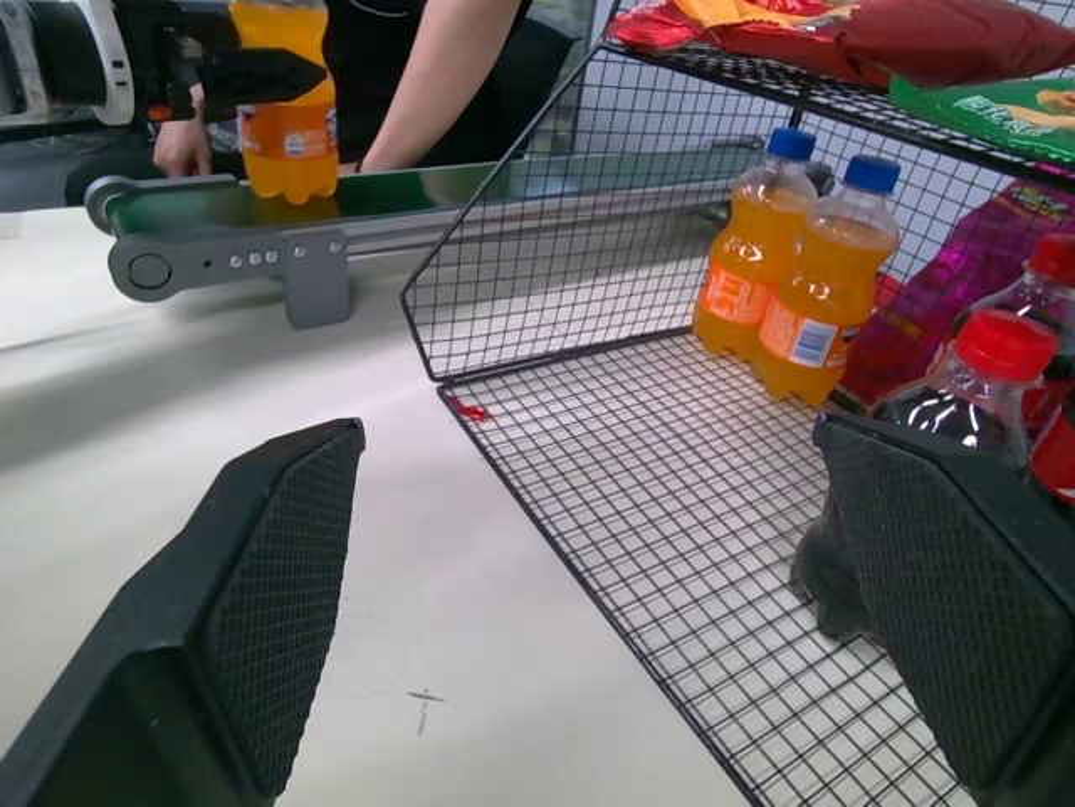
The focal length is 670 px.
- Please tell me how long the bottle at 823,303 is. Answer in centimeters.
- The actual length of the bottle at 823,303 is close to 15.4 centimeters.
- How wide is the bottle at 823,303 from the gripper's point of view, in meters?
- Edge to edge, the bottle at 823,303 spans 0.048 meters.
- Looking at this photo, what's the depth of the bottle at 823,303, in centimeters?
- The bottle at 823,303 appears at a camera distance of 40.0 centimeters.
